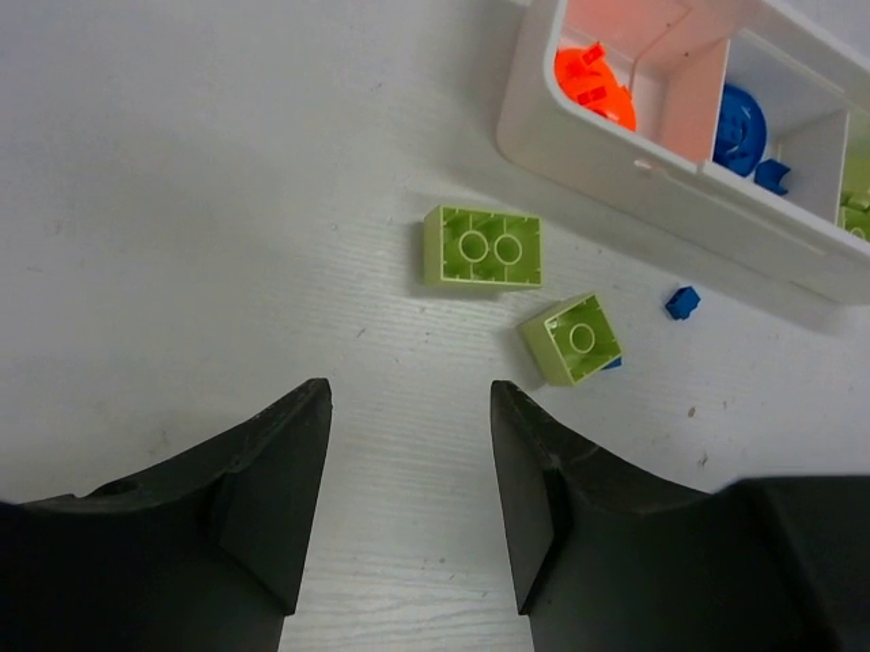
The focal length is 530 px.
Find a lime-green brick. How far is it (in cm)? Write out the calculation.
Location: (476, 247)
Edge pixels: (424, 247), (540, 247)
Size in pixels = 540 - 424 = 116 px
Real size ≈ 5.0 cm
Depth = focal length × real size / size in pixels = 530 × 5.0 / 116 = 22.8 cm
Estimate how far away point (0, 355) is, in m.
0.177
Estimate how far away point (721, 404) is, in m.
0.286
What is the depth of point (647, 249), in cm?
27.8
